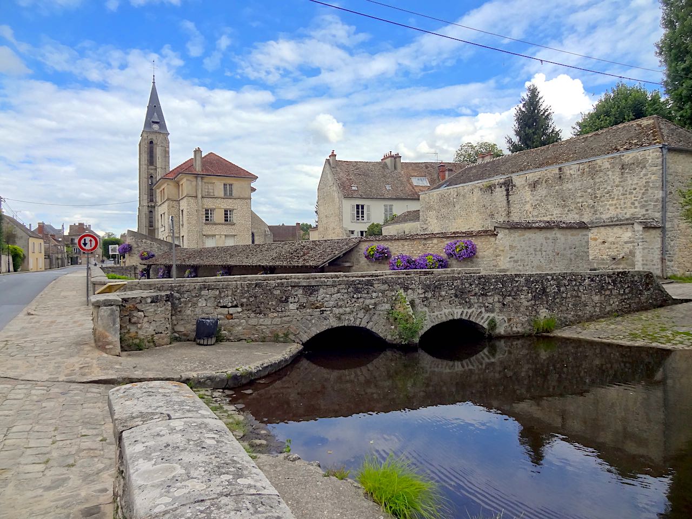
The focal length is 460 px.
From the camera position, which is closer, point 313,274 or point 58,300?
point 313,274

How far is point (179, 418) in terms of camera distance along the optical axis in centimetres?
238

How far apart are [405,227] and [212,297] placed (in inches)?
794

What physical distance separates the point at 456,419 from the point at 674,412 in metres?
3.45

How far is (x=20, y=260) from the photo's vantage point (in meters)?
43.4

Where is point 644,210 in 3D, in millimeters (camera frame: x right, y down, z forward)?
(10646, -1766, 16375)

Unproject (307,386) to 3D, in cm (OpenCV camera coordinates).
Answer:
(-68, 227, 820)

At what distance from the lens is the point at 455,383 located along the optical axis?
8.85 metres

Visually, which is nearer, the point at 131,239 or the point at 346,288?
the point at 346,288

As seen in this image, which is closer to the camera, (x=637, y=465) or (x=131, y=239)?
(x=637, y=465)

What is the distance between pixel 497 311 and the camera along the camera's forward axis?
1246 cm

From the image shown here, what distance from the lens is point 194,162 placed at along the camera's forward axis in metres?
35.2

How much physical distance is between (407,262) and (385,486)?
11.6 metres

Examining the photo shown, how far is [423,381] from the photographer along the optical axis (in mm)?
8875

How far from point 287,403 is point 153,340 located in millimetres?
2945

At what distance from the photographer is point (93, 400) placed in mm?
5473

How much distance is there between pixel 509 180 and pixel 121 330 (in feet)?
60.9

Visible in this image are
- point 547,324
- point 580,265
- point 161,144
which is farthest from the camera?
point 161,144

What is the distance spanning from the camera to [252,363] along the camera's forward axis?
26.7 feet

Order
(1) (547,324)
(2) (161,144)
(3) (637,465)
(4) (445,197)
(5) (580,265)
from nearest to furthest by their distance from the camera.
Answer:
1. (3) (637,465)
2. (1) (547,324)
3. (5) (580,265)
4. (4) (445,197)
5. (2) (161,144)

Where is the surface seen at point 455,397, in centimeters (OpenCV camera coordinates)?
(192, 241, 802)

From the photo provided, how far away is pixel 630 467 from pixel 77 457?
229 inches

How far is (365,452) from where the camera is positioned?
5574mm
